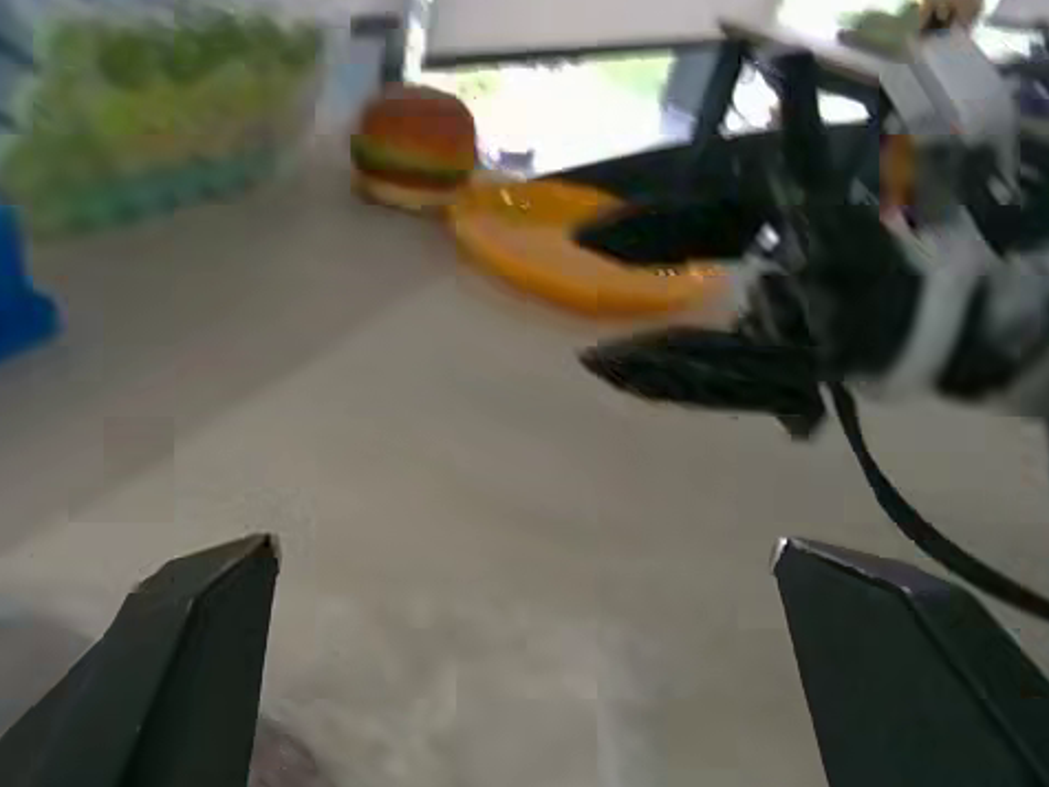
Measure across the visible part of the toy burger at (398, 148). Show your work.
Real size ≈ 8.8 cm
Edges: (353, 148), (477, 148)
Apparent size = 477 − 353 = 124 px
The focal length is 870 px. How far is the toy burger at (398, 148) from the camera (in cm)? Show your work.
Distance = focal length × real size / apparent size = 870 × 8.8 / 124 = 61.7 cm
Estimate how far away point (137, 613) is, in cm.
7.7
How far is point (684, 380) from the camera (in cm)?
30.8
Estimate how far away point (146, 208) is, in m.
0.532
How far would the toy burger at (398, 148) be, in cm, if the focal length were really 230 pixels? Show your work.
Distance = focal length × real size / apparent size = 230 × 8.8 / 124 = 16.3 cm
